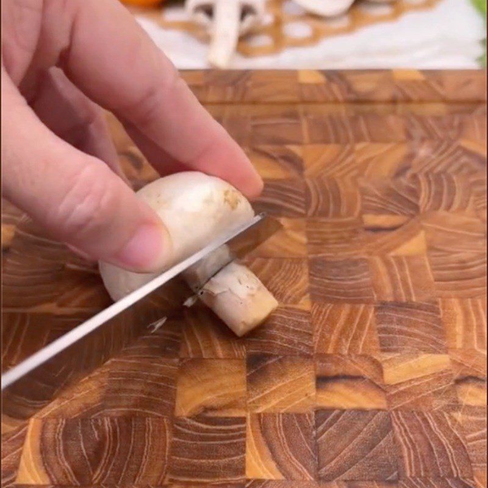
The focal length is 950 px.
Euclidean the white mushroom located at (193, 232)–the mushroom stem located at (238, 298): 1.0 inches.
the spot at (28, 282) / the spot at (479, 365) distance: 5.7 inches.
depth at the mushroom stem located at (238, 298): 11.2 inches.
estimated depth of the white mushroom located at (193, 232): 10.8 inches.
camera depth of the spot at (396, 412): 10.9 inches.
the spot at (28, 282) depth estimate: 12.1 inches.
